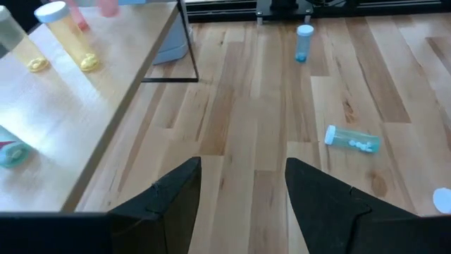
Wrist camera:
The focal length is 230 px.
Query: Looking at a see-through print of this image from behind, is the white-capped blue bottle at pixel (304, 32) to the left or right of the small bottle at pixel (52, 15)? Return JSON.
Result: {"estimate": "left"}
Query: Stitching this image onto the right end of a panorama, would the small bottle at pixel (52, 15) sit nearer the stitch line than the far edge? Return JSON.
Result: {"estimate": "yes"}
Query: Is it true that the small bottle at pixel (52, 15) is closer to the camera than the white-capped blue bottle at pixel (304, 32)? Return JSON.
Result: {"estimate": "yes"}
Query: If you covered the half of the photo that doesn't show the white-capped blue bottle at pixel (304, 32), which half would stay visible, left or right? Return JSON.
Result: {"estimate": "right"}
